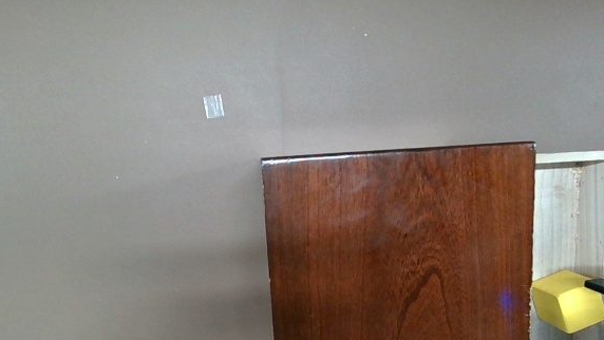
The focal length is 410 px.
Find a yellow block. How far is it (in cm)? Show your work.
Location: (572, 307)
Opposite edges: (556, 273), (579, 330)
Size in pixels = √((579 − 556)² + (330 − 273)²) = 61 px
Physical size ≈ 6.8 cm
Distance = focal length × physical size / size in pixels = 410 × 6.8 / 61 = 45.7 cm
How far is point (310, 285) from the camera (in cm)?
38.5
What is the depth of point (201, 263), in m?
0.59
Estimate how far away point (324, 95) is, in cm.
56.5
